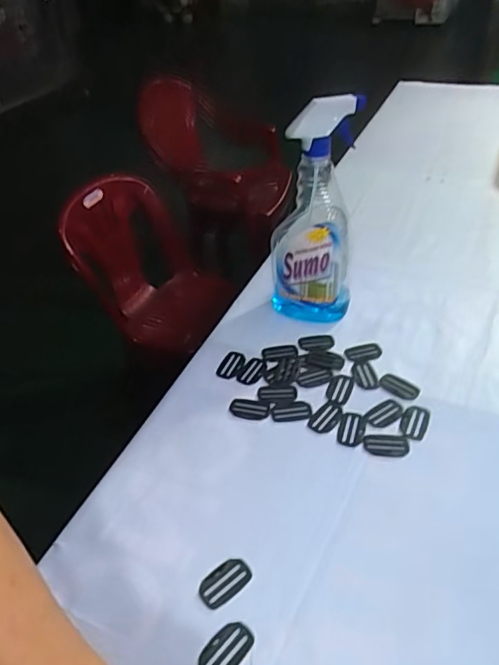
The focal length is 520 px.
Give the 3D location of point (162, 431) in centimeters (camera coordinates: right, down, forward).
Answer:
(-9.6, 11.0, 58.0)

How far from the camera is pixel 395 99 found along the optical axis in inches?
70.96

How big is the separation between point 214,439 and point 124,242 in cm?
96.2

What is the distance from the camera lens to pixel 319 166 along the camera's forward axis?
61.3 cm

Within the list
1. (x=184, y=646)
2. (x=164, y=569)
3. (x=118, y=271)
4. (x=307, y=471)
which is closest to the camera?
(x=184, y=646)

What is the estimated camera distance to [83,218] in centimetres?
128.5

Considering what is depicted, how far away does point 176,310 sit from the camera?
143.7cm

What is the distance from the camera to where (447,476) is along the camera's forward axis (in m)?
0.52

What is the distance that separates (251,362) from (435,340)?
23.9 cm

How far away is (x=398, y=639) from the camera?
409 millimetres

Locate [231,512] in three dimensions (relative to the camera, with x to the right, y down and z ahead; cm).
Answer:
(-1.8, 17.3, 50.3)

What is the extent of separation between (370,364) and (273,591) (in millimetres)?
303

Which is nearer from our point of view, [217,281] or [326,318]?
[326,318]

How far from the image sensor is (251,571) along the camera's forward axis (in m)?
0.45

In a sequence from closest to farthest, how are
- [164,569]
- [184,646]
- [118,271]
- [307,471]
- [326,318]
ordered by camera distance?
[184,646]
[164,569]
[307,471]
[326,318]
[118,271]

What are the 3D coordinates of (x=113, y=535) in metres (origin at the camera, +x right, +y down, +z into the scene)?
(-0.126, 0.188, 0.483)

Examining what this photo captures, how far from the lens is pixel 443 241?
2.769ft

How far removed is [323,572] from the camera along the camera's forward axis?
0.45m

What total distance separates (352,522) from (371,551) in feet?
0.10

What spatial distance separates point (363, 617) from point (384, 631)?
1.9cm

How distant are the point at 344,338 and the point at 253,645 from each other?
0.39 metres

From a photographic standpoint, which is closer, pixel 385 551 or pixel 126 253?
pixel 385 551

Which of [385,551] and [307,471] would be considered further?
[307,471]
